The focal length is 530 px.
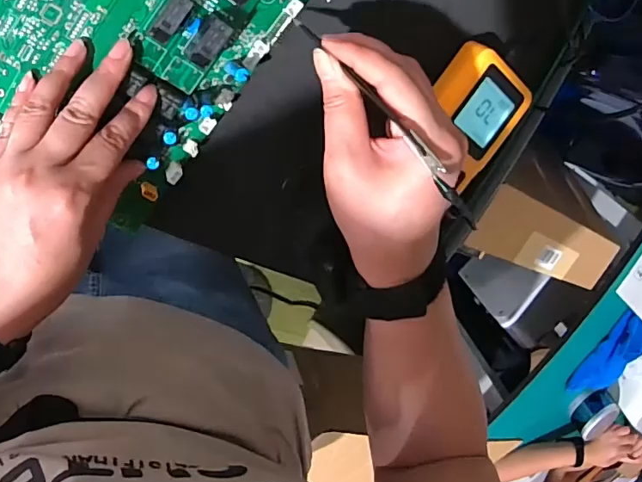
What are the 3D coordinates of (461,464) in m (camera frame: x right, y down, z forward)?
(0.107, 0.161, 0.351)

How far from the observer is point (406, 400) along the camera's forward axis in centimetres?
33.2

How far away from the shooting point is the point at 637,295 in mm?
770

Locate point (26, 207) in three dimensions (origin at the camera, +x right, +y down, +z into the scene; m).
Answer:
(-0.144, -0.015, 0.231)

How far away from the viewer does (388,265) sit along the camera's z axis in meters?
0.28

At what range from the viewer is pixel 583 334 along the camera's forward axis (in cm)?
85.4

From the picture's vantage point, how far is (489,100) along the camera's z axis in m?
0.36

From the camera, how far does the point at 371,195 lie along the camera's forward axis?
26.2 cm

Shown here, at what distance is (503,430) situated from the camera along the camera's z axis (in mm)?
922

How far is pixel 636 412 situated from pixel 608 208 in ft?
1.44

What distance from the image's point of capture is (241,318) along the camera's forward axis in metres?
0.48

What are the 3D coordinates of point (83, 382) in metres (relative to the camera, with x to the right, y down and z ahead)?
(-0.144, 0.092, 0.297)

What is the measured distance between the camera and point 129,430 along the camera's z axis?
277 mm
